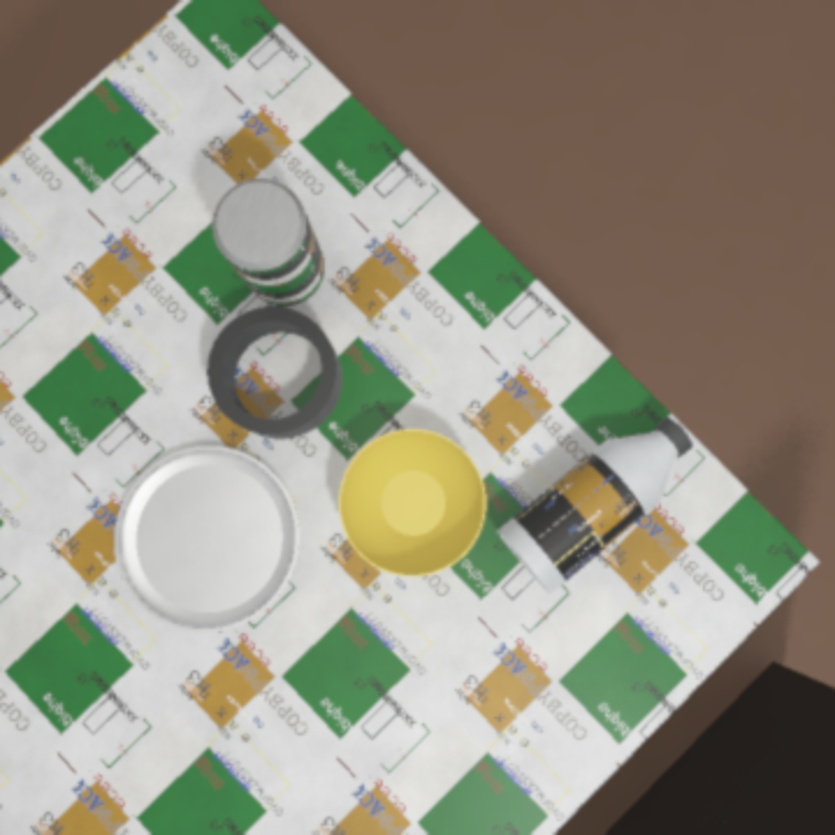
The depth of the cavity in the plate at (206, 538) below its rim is 8 millimeters.
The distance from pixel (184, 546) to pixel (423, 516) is 192 millimeters.
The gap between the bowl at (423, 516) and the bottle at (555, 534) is 15 millimeters.
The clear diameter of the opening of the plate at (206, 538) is 141 millimeters.
